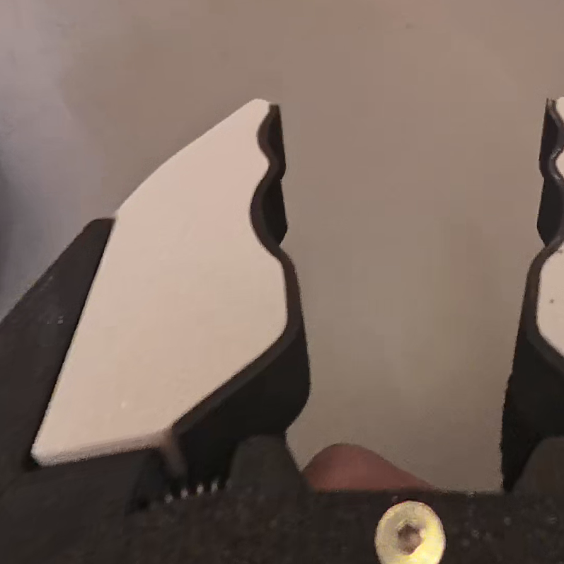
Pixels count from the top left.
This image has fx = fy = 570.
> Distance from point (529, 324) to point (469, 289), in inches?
Somewhere around 6.3in.
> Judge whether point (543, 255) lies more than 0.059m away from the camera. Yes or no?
yes
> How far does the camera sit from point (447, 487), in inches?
That's 7.6in.
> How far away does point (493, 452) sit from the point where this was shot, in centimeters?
About 19.4cm from the camera.
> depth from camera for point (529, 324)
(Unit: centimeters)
Somewhere near 7.1cm.
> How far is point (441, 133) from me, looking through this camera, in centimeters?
Looks like 26.6cm.
